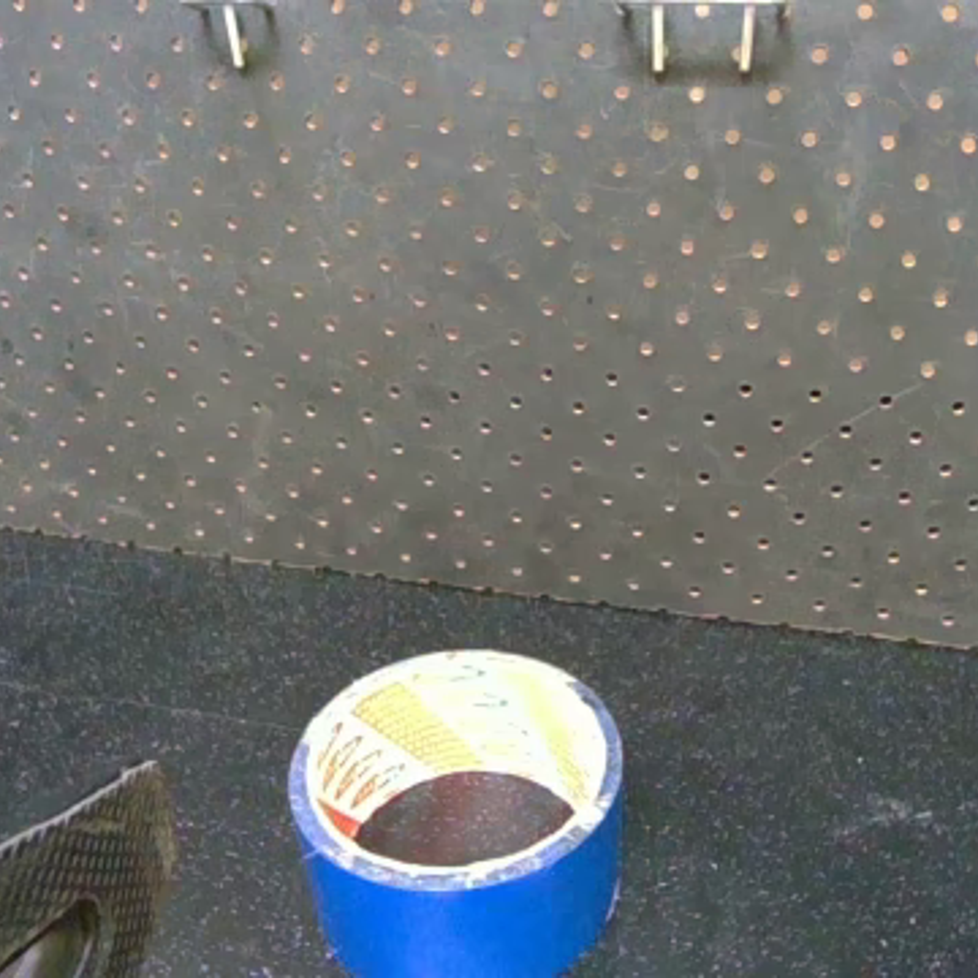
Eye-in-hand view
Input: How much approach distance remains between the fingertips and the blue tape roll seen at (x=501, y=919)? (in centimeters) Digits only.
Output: 7.3
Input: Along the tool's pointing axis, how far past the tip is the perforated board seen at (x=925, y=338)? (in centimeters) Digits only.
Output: 23.5
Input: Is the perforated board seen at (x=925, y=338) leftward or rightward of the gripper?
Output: right
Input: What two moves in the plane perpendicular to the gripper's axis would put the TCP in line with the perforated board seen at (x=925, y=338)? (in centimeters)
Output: 11.5 right, 2.6 down
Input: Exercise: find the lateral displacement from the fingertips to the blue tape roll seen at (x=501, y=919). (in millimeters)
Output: 24 left
